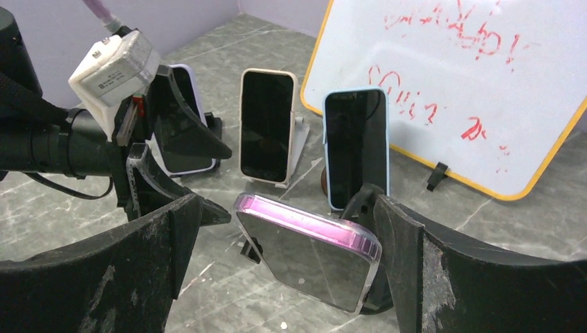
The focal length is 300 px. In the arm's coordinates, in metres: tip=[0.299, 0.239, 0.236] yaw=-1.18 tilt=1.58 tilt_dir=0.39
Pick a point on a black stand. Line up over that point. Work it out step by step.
Black stand: pixel (439, 173)
Where the gripper would land: (312, 320)
Error right in the image ≈ 0.169 m
Error up in the image ≈ 0.161 m
Image right, in the arm's axes = (cos(yaw), sin(yaw)) = (cos(-1.18), sin(-1.18)) = (0.381, -0.925)
Image up, in the arm's axes = (-sin(yaw), cos(yaw)) = (0.925, 0.381)
Move = error right × image right + error up × image up = 0.169 × (0.381, -0.925) + 0.161 × (0.925, 0.381) = (0.213, -0.095) m
Goal = tip + move = (0.299, 0.239) + (0.213, -0.095) = (0.512, 0.144) m
Distance to move = √(0.213² + (-0.095)²) = 0.233 m
Lined up to begin with (within 0.02 m)? 0.233 ≥ 0.02, so no
